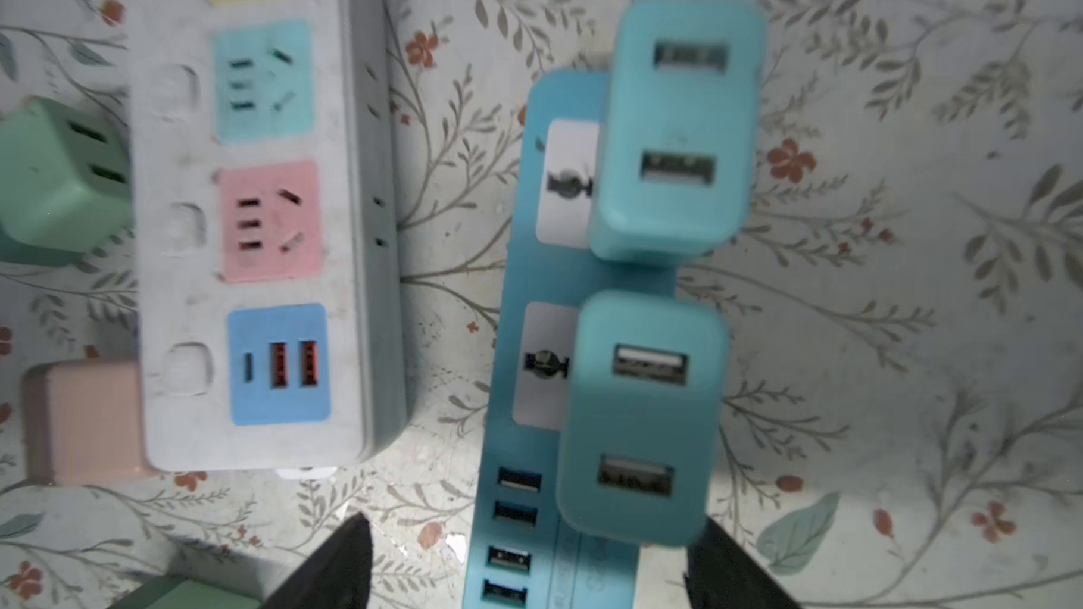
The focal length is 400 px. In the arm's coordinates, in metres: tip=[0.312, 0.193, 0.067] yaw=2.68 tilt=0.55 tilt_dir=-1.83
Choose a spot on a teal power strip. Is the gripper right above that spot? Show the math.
Teal power strip: at (549, 579)
Where the gripper would land: (535, 500)
Gap right in the picture ≈ 0.004 m
Gap up in the picture ≈ -0.021 m
Picture right, in the arm's axes = (cos(yaw), sin(yaw)) = (cos(2.68), sin(2.68)) = (-0.895, 0.445)
Picture up, in the arm's axes = (-sin(yaw), cos(yaw)) = (-0.445, -0.895)
Move = gap right × picture right + gap up × picture up = 0.004 × (-0.895, 0.445) + (-0.021) × (-0.445, -0.895) = (0.006, 0.021) m
Target = tip + move = (0.312, 0.193) + (0.006, 0.021) = (0.318, 0.214) m
Length of the move = √(0.006² + 0.021²) = 0.022 m
Lined up (within 0.02 m)? 0.022 ≥ 0.02, so no
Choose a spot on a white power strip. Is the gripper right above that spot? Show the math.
White power strip: at (260, 86)
Where the gripper would land: (535, 500)
Gap right in the picture ≈ -0.086 m
Gap up in the picture ≈ 0.118 m
Picture right, in the arm's axes = (cos(yaw), sin(yaw)) = (cos(2.68), sin(2.68)) = (-0.895, 0.445)
Picture up, in the arm's axes = (-sin(yaw), cos(yaw)) = (-0.445, -0.895)
Move = gap right × picture right + gap up × picture up = -0.086 × (-0.895, 0.445) + 0.118 × (-0.445, -0.895) = (0.024, -0.144) m
Target = tip + move = (0.312, 0.193) + (0.024, -0.144) = (0.336, 0.049) m
Length of the move = √(0.024² + (-0.144)²) = 0.146 m
Lined up (within 0.02 m)? 0.146 ≥ 0.02, so no
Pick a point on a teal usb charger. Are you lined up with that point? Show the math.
Teal usb charger: at (653, 343)
Where the gripper would land: (535, 500)
Gap right in the picture ≈ 0.026 m
Gap up in the picture ≈ 0.043 m
Picture right, in the arm's axes = (cos(yaw), sin(yaw)) = (cos(2.68), sin(2.68)) = (-0.895, 0.445)
Picture up, in the arm's axes = (-sin(yaw), cos(yaw)) = (-0.445, -0.895)
Move = gap right × picture right + gap up × picture up = 0.026 × (-0.895, 0.445) + 0.043 × (-0.445, -0.895) = (-0.042, -0.027) m
Target = tip + move = (0.312, 0.193) + (-0.042, -0.027) = (0.270, 0.166) m
Length of the move = √((-0.042)² + (-0.027)²) = 0.050 m
Lined up (within 0.02 m)? 0.050 ≥ 0.02, so no
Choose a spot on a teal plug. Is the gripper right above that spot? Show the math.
Teal plug: at (53, 155)
Where the gripper would land: (535, 500)
Gap right in the picture ≈ -0.168 m
Gap up in the picture ≈ 0.104 m
Picture right, in the arm's axes = (cos(yaw), sin(yaw)) = (cos(2.68), sin(2.68)) = (-0.895, 0.445)
Picture up, in the arm's axes = (-sin(yaw), cos(yaw)) = (-0.445, -0.895)
Move = gap right × picture right + gap up × picture up = -0.168 × (-0.895, 0.445) + 0.104 × (-0.445, -0.895) = (0.104, -0.168) m
Target = tip + move = (0.312, 0.193) + (0.104, -0.168) = (0.416, 0.025) m
Length of the move = √(0.104² + (-0.168)²) = 0.198 m
Lined up (within 0.02 m)? 0.198 ≥ 0.02, so no
